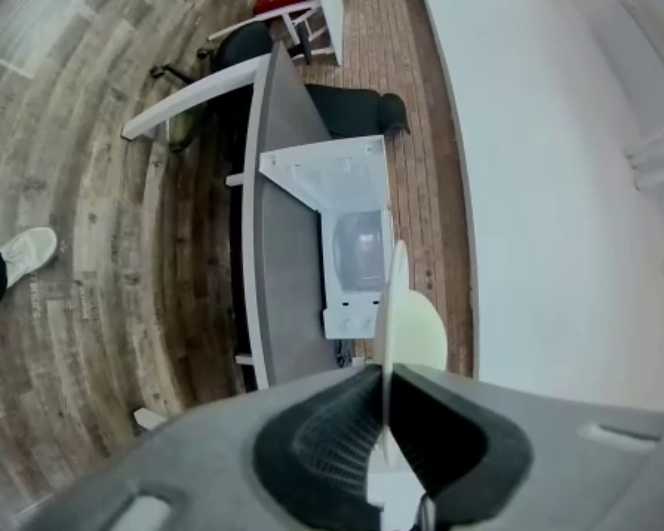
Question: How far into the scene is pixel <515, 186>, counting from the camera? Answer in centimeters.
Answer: Approximately 87.2 cm.

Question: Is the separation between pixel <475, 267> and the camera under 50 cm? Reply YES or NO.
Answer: NO.

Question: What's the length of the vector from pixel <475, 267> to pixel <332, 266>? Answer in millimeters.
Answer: Approximately 739 mm.

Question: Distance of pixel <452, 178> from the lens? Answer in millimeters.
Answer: Approximately 1077 mm.

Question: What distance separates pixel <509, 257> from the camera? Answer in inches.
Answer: Approximately 35.1 in.

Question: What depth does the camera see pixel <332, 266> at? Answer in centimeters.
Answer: Approximately 76.2 cm.

